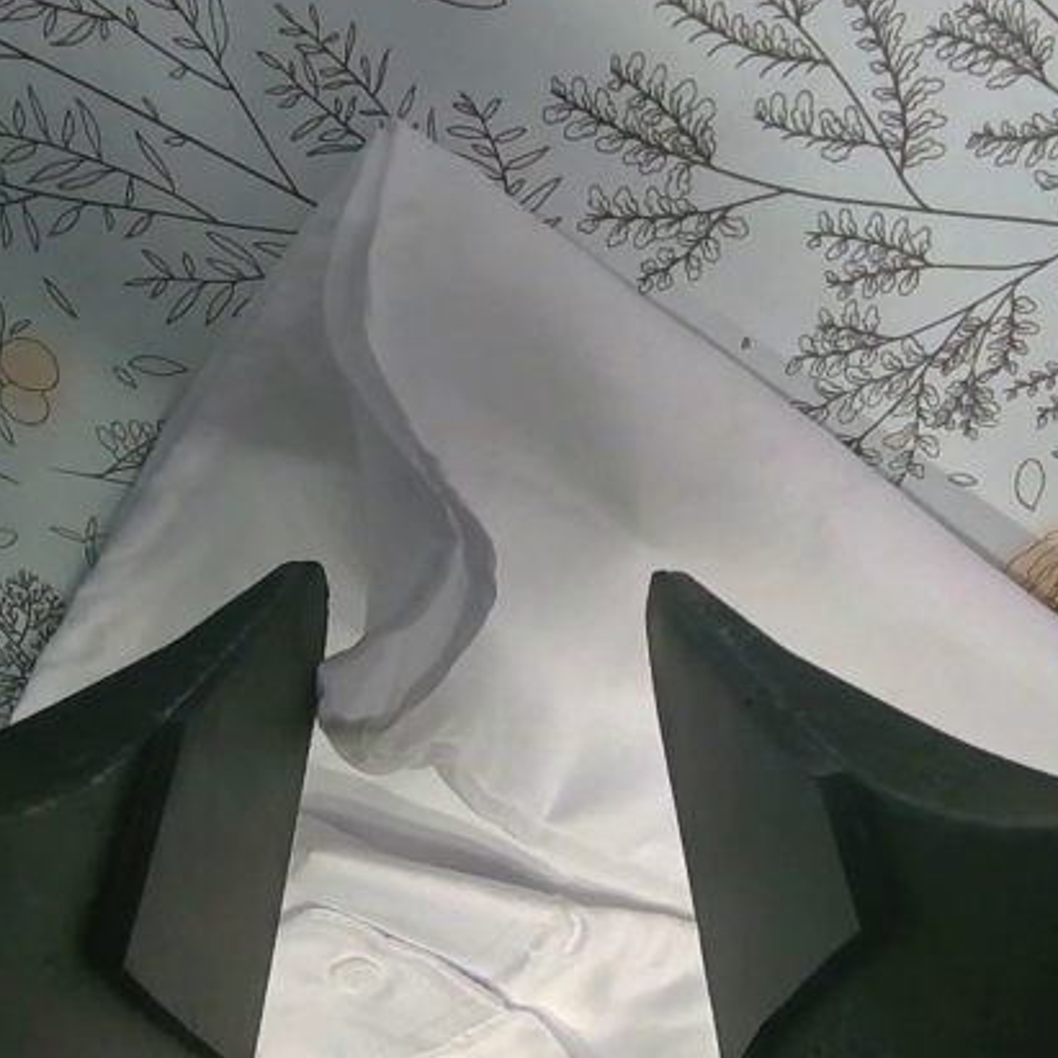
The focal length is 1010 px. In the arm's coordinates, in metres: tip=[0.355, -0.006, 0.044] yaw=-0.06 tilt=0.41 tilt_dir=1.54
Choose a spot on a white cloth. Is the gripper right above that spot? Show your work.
White cloth: pixel (446, 410)
Spot straight below the gripper: (486, 516)
Gap right in the image ≈ -0.007 m
Gap up in the image ≈ 0.018 m
Image right, in the arm's axes = (cos(yaw), sin(yaw)) = (cos(-0.06), sin(-0.06)) = (0.998, -0.060)
Image up, in the arm's axes = (-sin(yaw), cos(yaw)) = (0.060, 0.998)
Move = gap right × image right + gap up × image up = -0.007 × (0.998, -0.060) + 0.018 × (0.060, 0.998) = (-0.006, 0.018) m
New position = tip + move = (0.355, -0.006) + (-0.006, 0.018) = (0.349, 0.012) m
Length of the move = √((-0.006)² + 0.018²) = 0.019 m
Lined up (within 0.02 m)? 0.019 < 0.02, so yes
